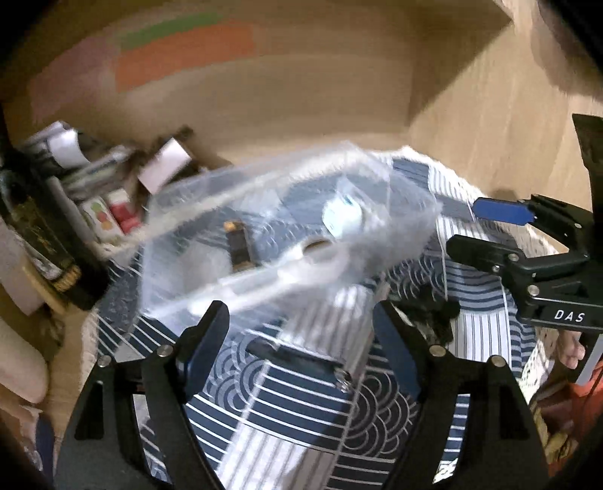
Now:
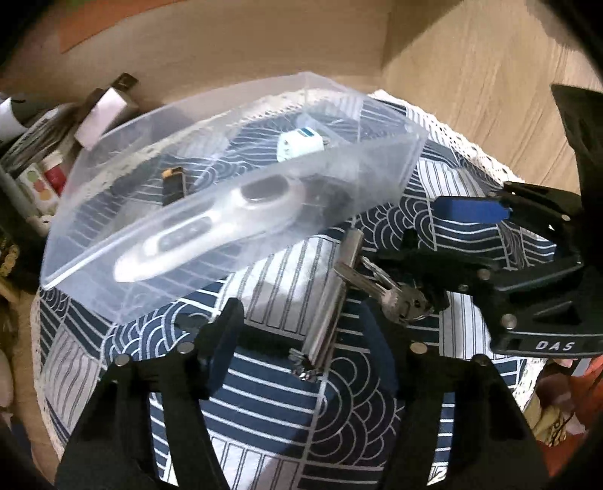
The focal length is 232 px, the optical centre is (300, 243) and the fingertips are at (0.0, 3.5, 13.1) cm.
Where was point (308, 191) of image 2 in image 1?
[350, 253]
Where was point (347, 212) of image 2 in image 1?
[379, 268]
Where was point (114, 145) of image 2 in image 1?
[178, 194]
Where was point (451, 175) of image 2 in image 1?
[465, 227]
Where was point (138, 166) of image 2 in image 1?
[201, 214]
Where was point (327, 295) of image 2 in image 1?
[363, 331]
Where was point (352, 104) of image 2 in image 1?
[383, 166]
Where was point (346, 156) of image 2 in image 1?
[381, 233]
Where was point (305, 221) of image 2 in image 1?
[347, 274]
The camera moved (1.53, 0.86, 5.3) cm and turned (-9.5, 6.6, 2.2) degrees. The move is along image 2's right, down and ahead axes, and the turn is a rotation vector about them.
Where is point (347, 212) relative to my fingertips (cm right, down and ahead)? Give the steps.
In image 1: (379, 268)
Lens distortion: too large to triangulate
Depth ≈ 16.9 cm
Right of the camera = (x - centre x) * depth / focal length = (347 - 300) * 16.9 / 232 = 3.4 cm
Down from the camera = (y - centre y) * depth / focal length = (212 - 243) * 16.9 / 232 = -2.3 cm
From the fingertips = (right, down, depth) - fingertips = (3.4, -2.3, 16.9) - (0.0, 3.5, 13.1) = (3.4, -5.8, 3.8) cm
Between the fingers? no
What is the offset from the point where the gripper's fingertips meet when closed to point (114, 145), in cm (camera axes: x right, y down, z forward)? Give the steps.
In image 1: (178, 194)
Lens distortion: too large to triangulate
Depth ≈ 15.4 cm
Right of the camera ≈ -18.0 cm
Down from the camera ≈ -9.5 cm
From the fingertips = (right, down, depth) - fingertips = (-18.0, -9.5, 15.4) - (0.0, 3.5, 13.1) = (-18.0, -13.0, 2.3) cm
Between the fingers? no
